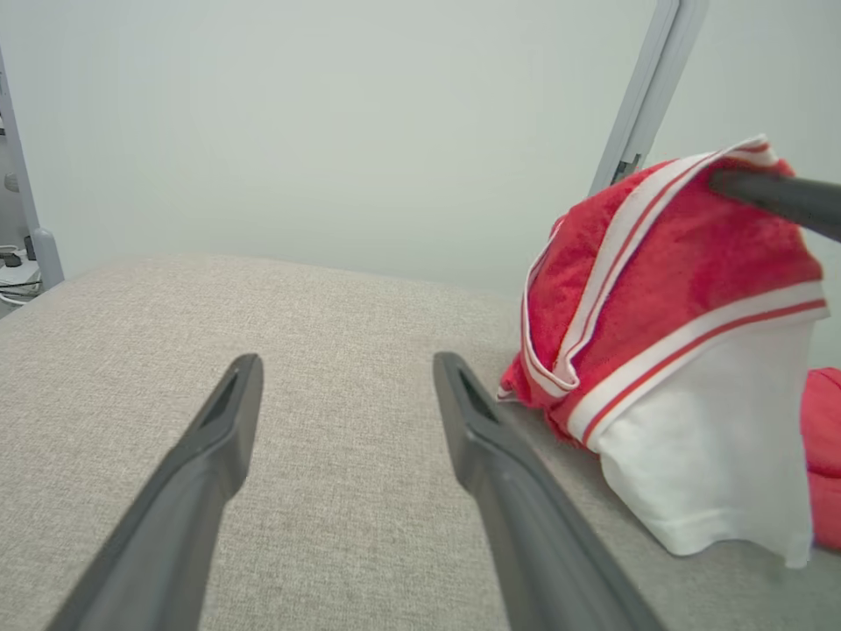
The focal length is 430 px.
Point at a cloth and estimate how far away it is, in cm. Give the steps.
Location: (675, 301)
Opposite edges: (651, 531), (677, 160)
Size in the image = √((677 - 651)² + (531 - 160)²) = 372 px
Physical size ≈ 18.4 cm
Distance = focal length · physical size / size in the image = 430 · 18.4 / 372 = 21.3 cm
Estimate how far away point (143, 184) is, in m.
0.742
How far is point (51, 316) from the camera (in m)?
0.351
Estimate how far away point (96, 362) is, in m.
0.296
